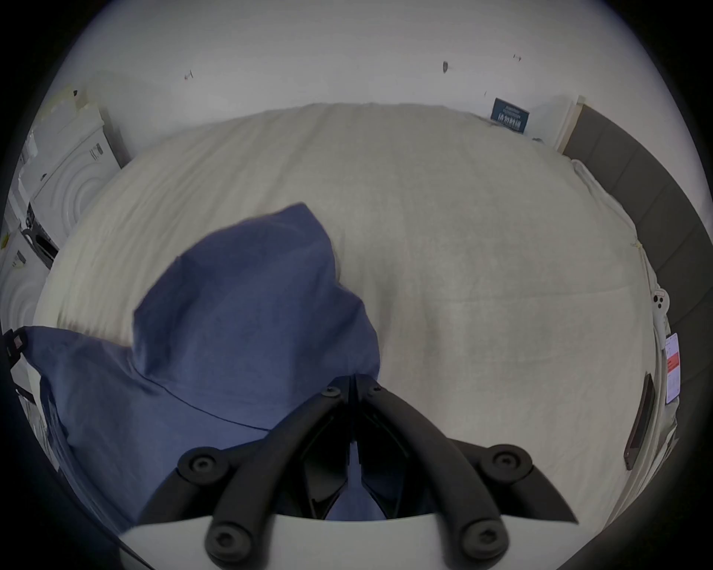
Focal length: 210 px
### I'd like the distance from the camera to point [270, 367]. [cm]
about 12.5 cm

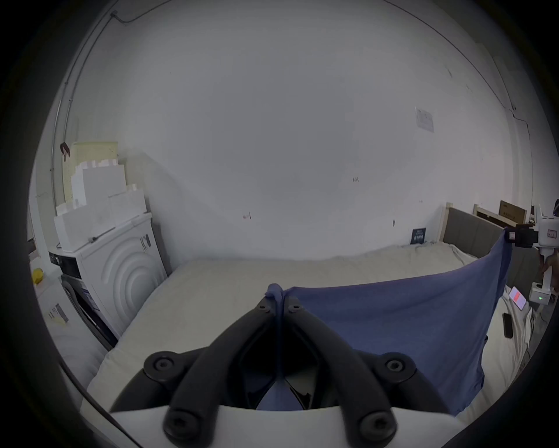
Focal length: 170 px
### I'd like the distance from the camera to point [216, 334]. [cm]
about 44.7 cm

